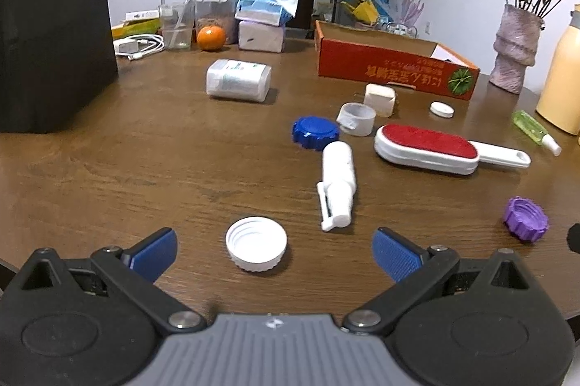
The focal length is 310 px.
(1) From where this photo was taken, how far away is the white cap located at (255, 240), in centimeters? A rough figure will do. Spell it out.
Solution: twenty centimetres
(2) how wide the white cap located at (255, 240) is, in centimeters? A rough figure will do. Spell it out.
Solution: four centimetres
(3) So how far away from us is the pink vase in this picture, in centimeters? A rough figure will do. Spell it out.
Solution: fifty-seven centimetres
